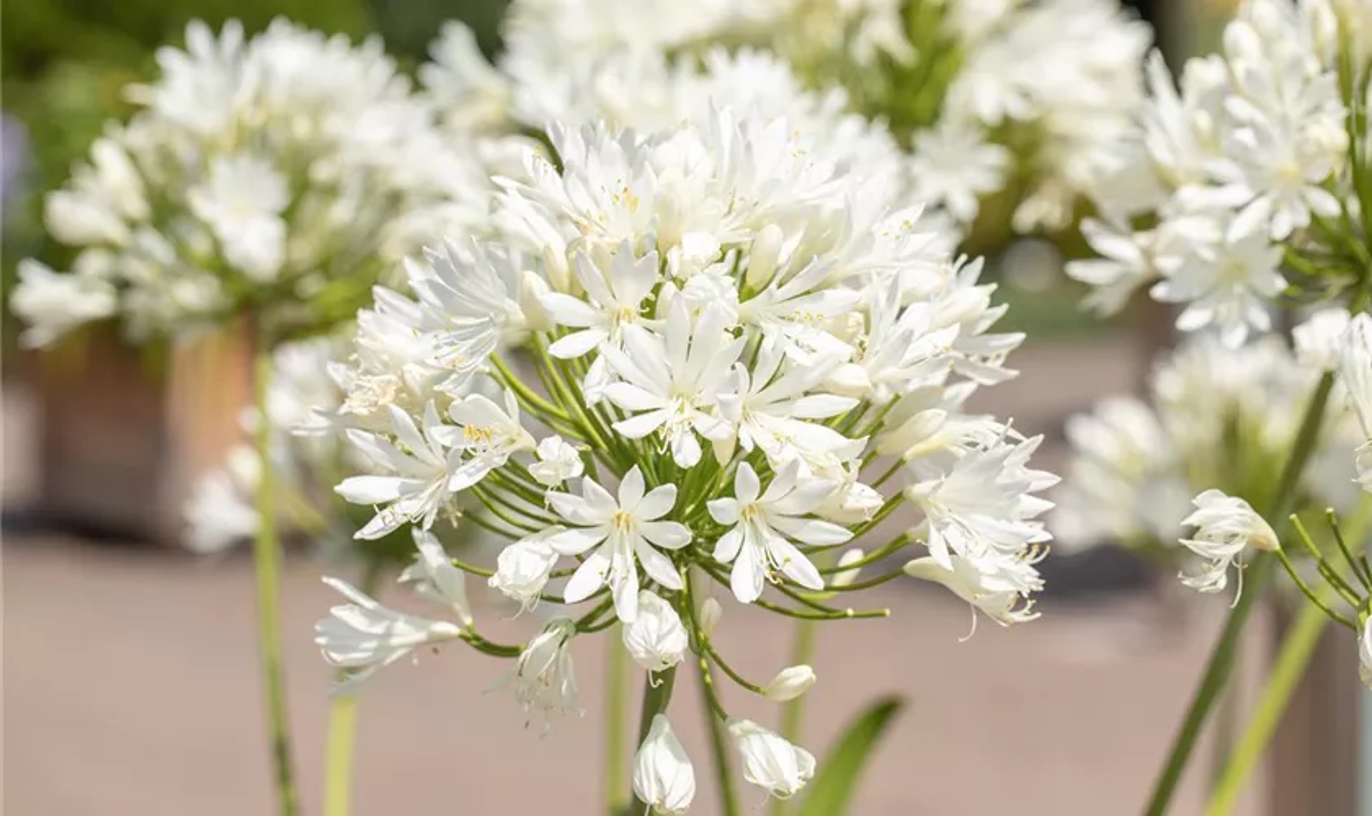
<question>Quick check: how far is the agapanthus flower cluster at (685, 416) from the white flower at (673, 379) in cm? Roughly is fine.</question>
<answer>1 centimeter</answer>
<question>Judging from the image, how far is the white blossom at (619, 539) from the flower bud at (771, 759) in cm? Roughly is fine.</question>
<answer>7 centimeters</answer>
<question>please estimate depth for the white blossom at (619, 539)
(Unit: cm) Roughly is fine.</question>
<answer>59 centimeters</answer>
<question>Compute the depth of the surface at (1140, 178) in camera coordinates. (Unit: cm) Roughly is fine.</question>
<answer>77 centimeters</answer>
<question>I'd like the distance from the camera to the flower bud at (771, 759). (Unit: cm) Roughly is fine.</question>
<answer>61 centimeters</answer>
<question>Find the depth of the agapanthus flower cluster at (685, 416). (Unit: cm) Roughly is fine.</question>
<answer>58 centimeters</answer>
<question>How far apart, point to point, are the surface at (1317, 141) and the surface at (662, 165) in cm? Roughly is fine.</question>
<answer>20 centimeters</answer>
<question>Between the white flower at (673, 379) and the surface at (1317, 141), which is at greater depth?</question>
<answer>the surface at (1317, 141)</answer>
